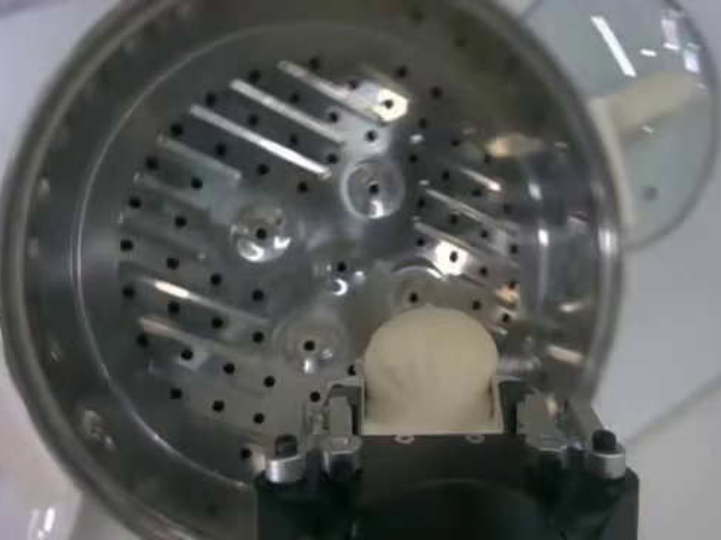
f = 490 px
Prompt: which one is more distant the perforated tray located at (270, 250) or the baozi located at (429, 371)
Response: perforated tray

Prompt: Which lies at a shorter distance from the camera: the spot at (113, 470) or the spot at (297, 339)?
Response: spot at (113, 470)

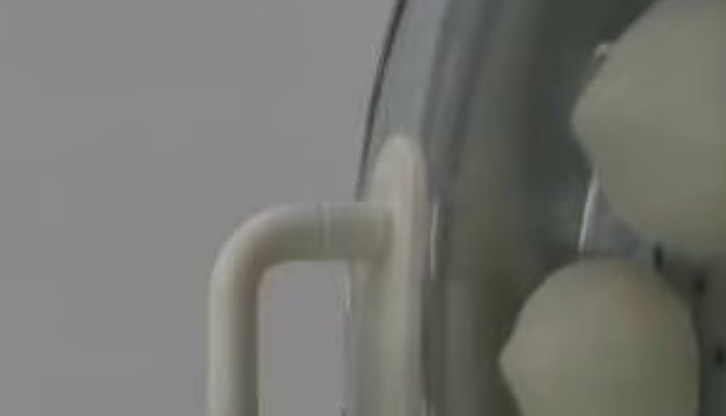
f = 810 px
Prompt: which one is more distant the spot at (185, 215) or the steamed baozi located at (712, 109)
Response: spot at (185, 215)

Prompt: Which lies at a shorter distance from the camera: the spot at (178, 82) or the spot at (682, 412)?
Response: spot at (682, 412)

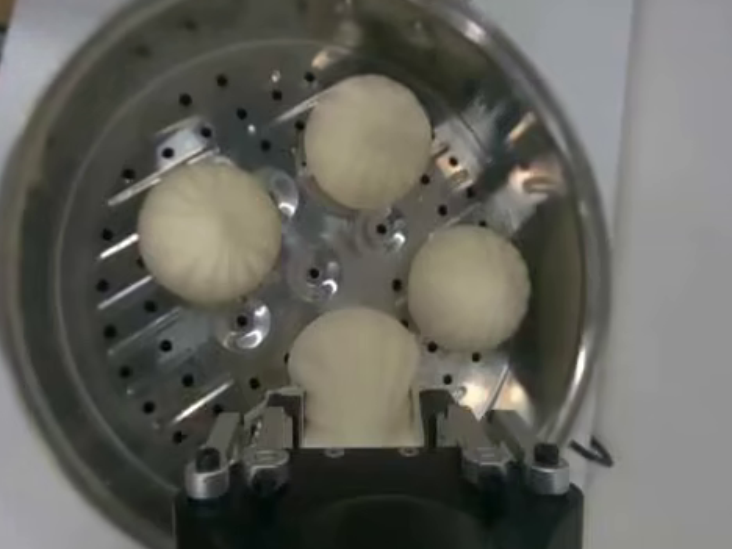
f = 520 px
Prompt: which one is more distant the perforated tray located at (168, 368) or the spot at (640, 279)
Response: spot at (640, 279)

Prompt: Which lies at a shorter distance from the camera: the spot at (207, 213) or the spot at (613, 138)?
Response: spot at (207, 213)

